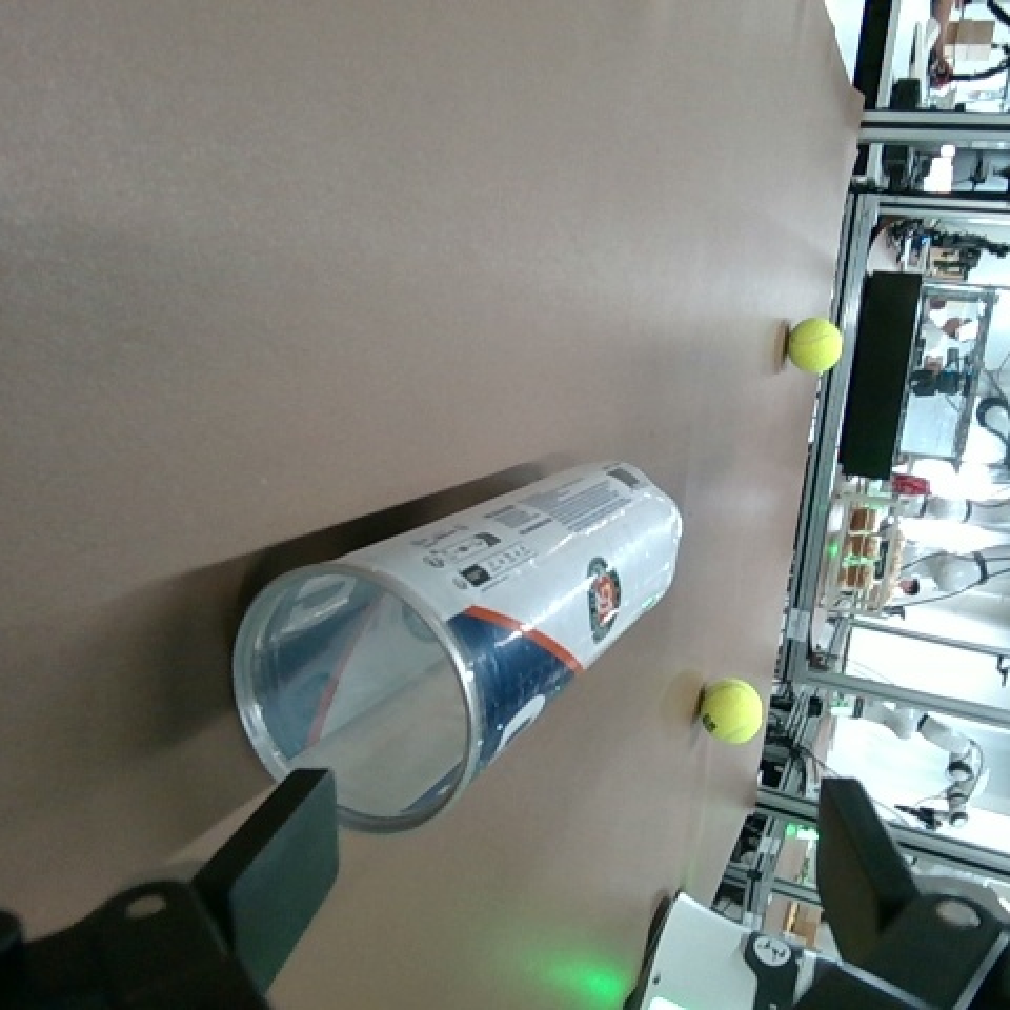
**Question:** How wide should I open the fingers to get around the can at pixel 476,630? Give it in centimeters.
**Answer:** 7.2 centimeters or so.

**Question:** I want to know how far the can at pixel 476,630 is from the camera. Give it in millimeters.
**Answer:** Approximately 218 millimeters.

